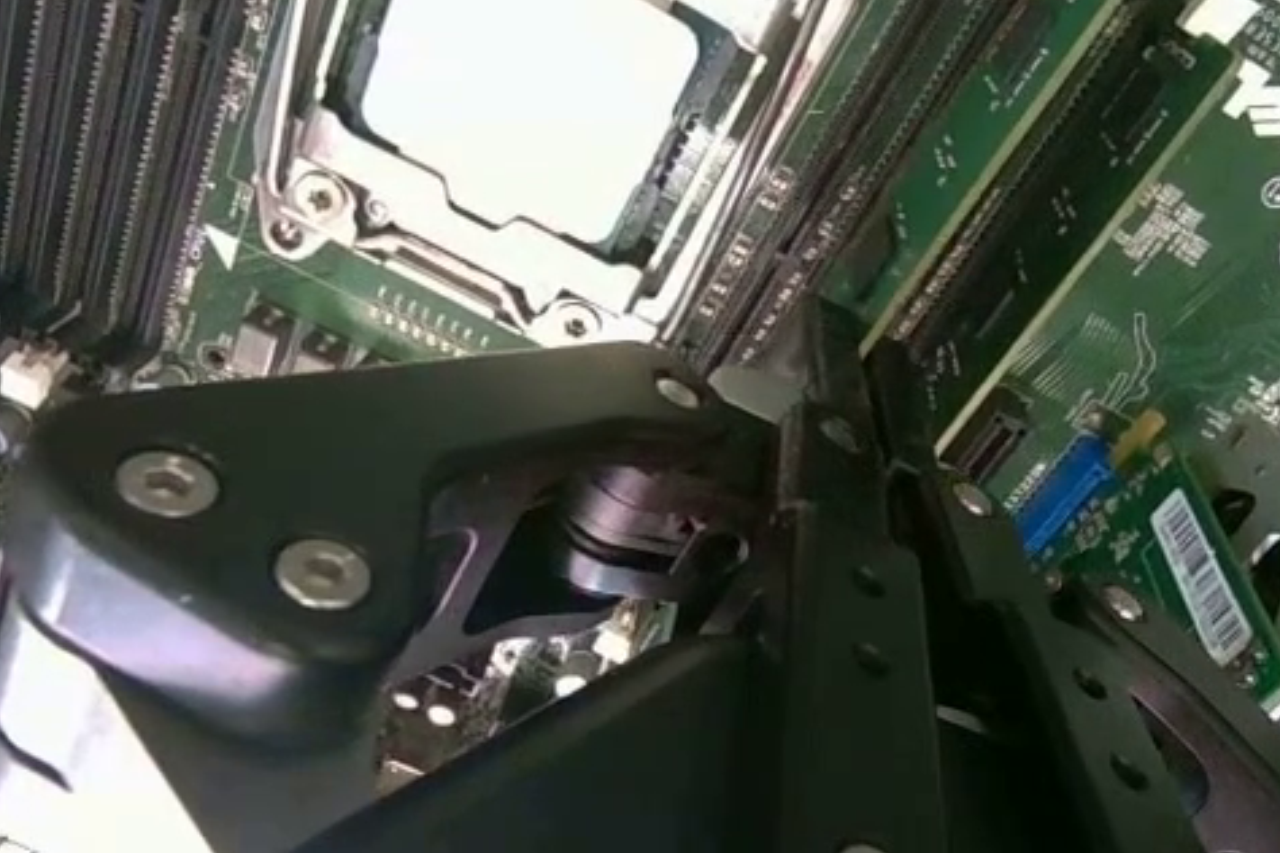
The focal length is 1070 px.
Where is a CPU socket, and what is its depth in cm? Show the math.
Pixel: (568, 14)
Edges: (292, 5), (798, 107)
Size in pixels = sqrt((798 - 292)^2 + (107 - 5)^2) = 516 px
True size: about 7.8 cm
Depth = focal length * true size / size in pixels = 1070 * 7.8 / 516 = 16.2 cm
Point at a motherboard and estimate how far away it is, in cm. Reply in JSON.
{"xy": [1192, 109], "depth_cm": 13.3}
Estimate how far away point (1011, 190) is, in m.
0.166
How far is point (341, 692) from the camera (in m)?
0.071
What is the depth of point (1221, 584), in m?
0.145
